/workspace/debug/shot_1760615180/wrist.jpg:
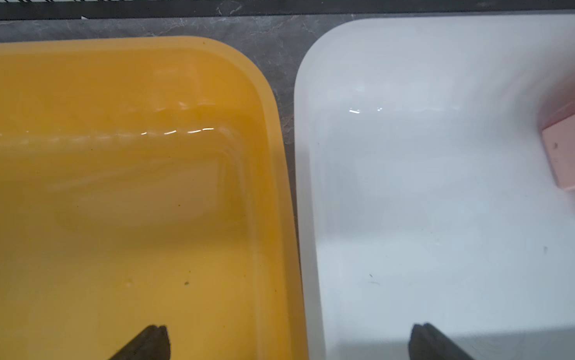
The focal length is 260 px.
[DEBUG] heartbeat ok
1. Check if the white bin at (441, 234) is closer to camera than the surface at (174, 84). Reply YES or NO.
NO
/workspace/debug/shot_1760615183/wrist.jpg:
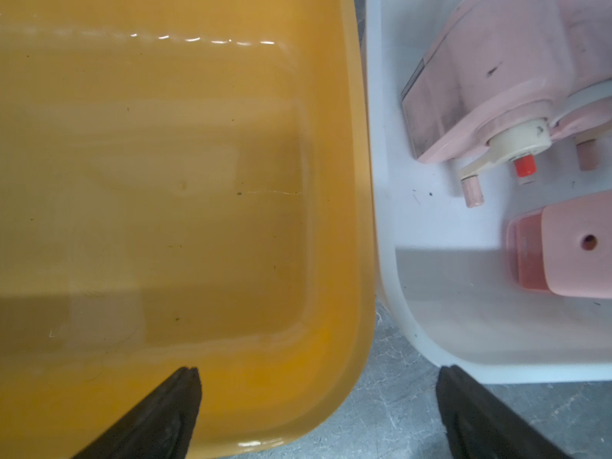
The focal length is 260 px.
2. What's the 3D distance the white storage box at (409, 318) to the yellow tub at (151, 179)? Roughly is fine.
18 cm
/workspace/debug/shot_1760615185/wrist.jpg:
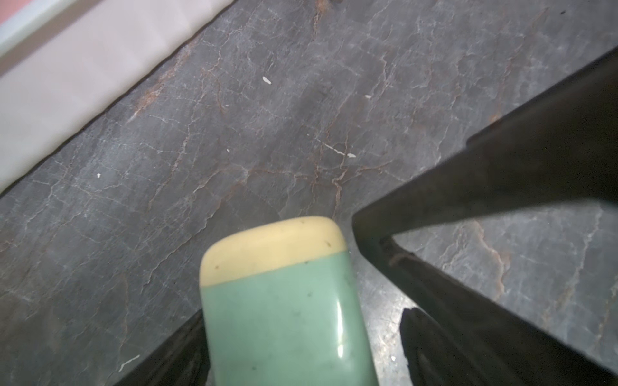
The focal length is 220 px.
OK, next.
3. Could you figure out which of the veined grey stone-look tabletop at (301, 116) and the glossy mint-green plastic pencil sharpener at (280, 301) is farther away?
The veined grey stone-look tabletop
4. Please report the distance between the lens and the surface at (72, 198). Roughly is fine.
16 cm
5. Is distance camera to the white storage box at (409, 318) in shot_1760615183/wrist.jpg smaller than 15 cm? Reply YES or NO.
YES
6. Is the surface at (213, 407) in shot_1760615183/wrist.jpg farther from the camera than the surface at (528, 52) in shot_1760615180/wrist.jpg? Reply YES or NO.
NO
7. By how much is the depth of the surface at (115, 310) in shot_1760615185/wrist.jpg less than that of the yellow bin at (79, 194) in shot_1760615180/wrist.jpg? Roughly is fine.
5 cm
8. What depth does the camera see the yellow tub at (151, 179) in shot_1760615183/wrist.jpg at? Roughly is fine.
18 cm
